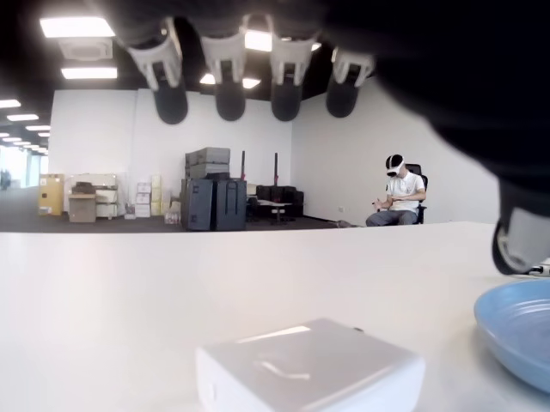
the point at <418, 194> distance from viewpoint (centimetres): 377
